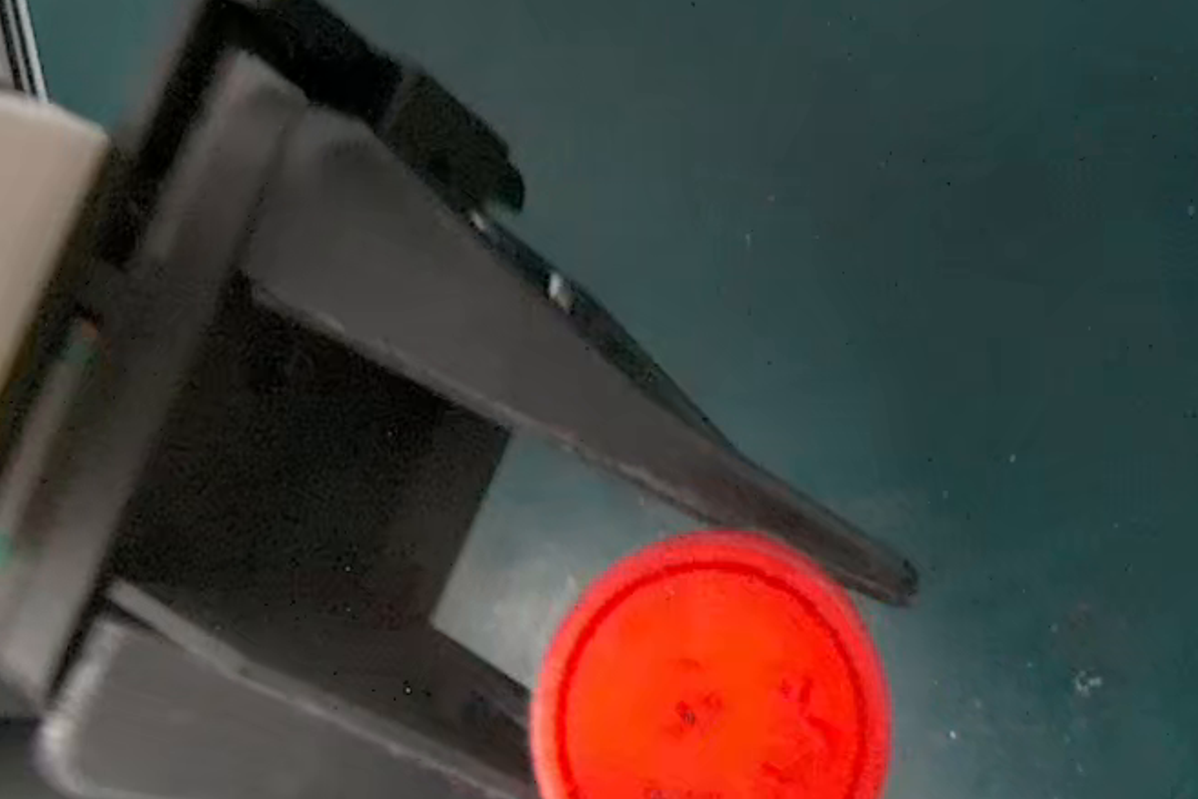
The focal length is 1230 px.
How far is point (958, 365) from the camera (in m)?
0.309
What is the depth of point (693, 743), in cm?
11.1
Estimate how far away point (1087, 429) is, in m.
0.294
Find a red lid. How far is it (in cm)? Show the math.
Location: (715, 706)
Edges: (533, 727), (887, 727)
Apparent size = 887 - 533 = 354 px
True size ≈ 3.2 cm
Distance from the camera = focal length * true size / apparent size = 1230 * 3.2 / 354 = 11.1 cm
